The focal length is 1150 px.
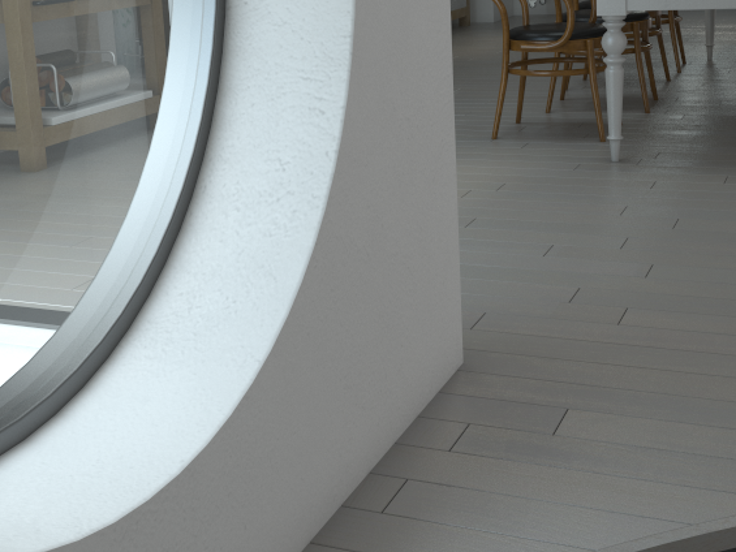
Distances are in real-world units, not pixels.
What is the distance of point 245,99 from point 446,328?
2.56 feet

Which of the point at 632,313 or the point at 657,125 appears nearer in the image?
the point at 632,313

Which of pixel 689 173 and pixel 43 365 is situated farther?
pixel 43 365

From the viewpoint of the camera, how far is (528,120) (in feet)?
18.7

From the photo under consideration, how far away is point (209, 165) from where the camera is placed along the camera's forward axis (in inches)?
80.9

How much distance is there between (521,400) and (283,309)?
0.82m

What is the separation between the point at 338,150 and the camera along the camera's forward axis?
1978 millimetres

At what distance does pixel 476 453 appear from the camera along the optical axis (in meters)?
2.27

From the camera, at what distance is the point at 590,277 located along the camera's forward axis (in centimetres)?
327

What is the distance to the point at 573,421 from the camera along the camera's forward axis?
7.85 feet

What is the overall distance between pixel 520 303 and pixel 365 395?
101cm

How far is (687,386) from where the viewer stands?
2536 mm

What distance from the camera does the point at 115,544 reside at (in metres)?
1.45

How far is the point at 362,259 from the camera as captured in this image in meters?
2.11

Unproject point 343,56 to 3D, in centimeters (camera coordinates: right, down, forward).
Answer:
(-4, -39, 201)

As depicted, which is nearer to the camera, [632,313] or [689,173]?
[632,313]

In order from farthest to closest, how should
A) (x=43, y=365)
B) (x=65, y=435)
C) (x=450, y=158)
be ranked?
(x=43, y=365), (x=450, y=158), (x=65, y=435)

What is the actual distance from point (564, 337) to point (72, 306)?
106ft

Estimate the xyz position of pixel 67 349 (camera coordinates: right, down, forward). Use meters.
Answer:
(-4.54, 1.11, 17.43)

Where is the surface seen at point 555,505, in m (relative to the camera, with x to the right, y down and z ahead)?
(0.32, 0.39, 2.07)

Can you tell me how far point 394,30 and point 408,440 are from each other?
2.65ft

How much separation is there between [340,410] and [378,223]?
36 cm

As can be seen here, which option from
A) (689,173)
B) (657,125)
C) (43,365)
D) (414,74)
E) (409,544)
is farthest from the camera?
(43,365)
